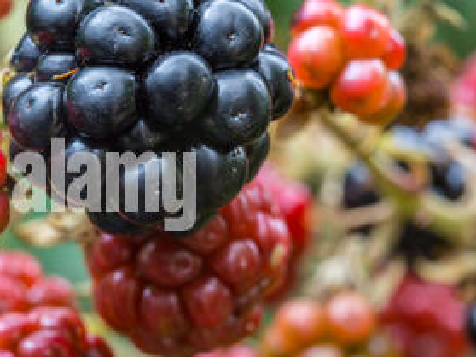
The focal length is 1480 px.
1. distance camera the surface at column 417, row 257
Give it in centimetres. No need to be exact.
16
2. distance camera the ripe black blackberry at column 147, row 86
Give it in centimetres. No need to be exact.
11
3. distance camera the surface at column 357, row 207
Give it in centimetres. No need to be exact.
16
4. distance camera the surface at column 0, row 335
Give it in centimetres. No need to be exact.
12
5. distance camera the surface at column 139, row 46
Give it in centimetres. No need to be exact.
11
